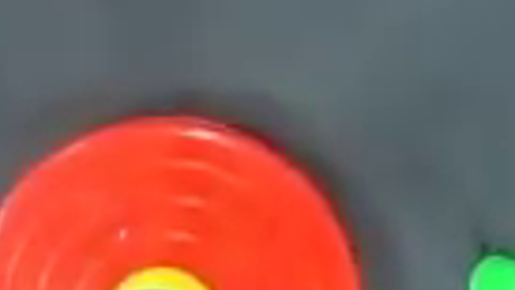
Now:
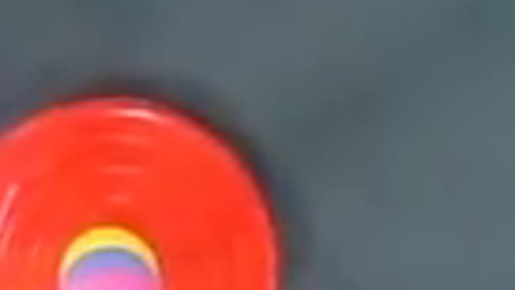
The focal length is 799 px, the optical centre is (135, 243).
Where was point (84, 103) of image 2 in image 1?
[128, 125]
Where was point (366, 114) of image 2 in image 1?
[455, 121]
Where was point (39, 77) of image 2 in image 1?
[75, 93]
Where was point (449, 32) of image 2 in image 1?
out of view
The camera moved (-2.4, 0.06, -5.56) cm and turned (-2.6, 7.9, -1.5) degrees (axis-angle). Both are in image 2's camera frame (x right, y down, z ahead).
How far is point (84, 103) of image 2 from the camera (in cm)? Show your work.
In image 1: (128, 125)
Lens distortion: small
Without the rotation = (128, 125) rotated by (2.6, -7.9, 1.5) degrees = (20, 85)
Parallax in x = 20 - 84 = -64 px
Pixels from centre = 20 - 135 = -115 px
Depth = (focal length * move right - pixels from centre * move ahead) / parallax = (799 * (-2.4) - (-115) * (-5.56)) / (-64) = (-1917.6 - 639.4) / (-64) = -2557 / (-64) = 40.0 cm
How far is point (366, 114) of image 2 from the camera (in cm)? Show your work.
In image 1: (455, 121)
Lens distortion: too large to triangulate
Depth ≈ 40.6 cm
